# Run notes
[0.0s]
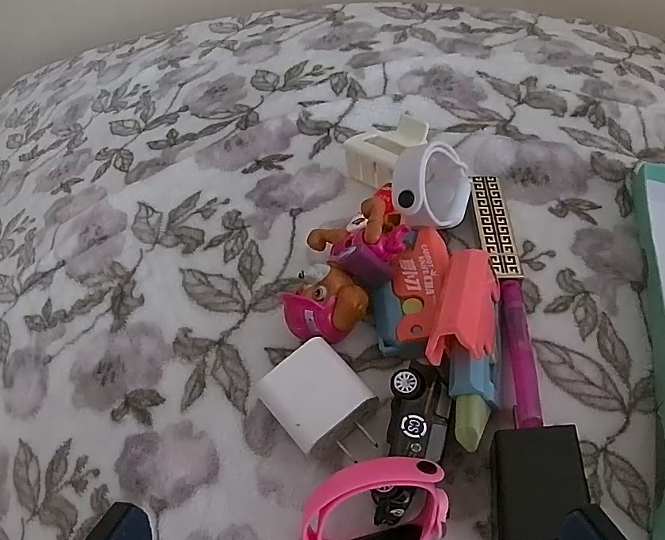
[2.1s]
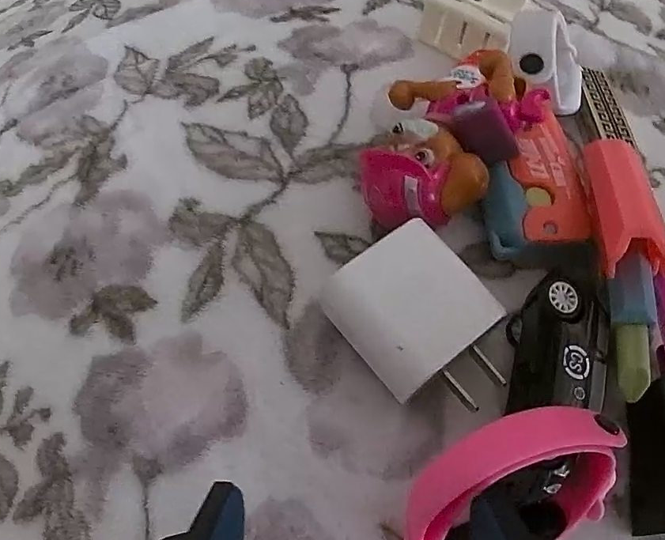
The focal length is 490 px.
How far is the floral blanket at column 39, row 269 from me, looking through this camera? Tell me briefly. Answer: I'd estimate 18.4 centimetres.
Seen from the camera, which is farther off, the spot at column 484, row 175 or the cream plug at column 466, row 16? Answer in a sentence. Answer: The more distant is the cream plug at column 466, row 16.
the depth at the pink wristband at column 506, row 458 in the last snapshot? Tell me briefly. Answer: 10.4 centimetres, roughly.
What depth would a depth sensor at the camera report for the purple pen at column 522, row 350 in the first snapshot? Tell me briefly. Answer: Approximately 21.5 centimetres.
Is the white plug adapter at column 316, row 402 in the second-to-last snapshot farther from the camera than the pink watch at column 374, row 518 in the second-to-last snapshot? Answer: Yes
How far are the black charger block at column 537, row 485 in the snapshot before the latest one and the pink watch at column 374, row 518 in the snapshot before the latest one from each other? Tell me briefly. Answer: ~7.0 centimetres
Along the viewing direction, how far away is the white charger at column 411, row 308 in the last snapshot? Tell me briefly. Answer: 14.1 centimetres or so.
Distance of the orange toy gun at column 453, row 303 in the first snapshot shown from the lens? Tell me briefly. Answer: Approximately 20.2 centimetres.
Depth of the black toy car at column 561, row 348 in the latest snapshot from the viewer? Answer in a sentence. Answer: The black toy car at column 561, row 348 in the latest snapshot sits about 12.7 centimetres away.
